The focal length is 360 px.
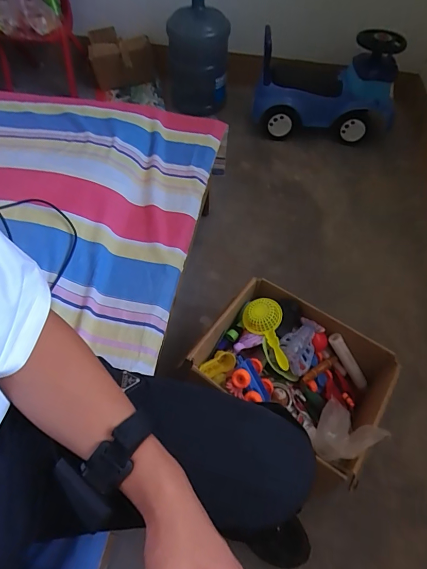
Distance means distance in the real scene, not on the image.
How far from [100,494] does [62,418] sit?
0.251 ft

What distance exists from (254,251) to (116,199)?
54.1cm

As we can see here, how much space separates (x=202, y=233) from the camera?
121.7cm

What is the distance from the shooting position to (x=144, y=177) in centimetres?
86.0

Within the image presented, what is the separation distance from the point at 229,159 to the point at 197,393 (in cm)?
109.4

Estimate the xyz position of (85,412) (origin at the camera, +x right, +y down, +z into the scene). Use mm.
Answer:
(-118, 117, 337)

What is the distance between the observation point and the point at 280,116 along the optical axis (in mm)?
1390

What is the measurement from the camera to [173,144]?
3.101ft

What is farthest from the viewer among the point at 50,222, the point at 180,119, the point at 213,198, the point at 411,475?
the point at 213,198

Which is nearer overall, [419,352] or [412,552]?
[412,552]

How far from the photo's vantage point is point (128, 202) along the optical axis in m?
0.81

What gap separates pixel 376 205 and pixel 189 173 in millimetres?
773

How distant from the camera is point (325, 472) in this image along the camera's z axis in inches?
24.52

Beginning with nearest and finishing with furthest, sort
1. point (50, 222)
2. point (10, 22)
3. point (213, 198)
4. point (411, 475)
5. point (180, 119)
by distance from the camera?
point (50, 222), point (411, 475), point (180, 119), point (213, 198), point (10, 22)

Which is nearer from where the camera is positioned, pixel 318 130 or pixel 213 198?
pixel 213 198

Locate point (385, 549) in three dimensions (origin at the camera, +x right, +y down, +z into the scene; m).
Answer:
(0.349, 0.539, 0.757)

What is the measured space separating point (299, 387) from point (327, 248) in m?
0.59

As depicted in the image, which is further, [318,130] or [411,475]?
[318,130]

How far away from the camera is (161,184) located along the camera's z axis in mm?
855

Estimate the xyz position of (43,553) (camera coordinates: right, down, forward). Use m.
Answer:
(-0.217, 0.343, 0.472)

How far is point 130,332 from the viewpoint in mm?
643

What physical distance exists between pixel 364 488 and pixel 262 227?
0.80 meters

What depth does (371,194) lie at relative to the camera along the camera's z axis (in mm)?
1362
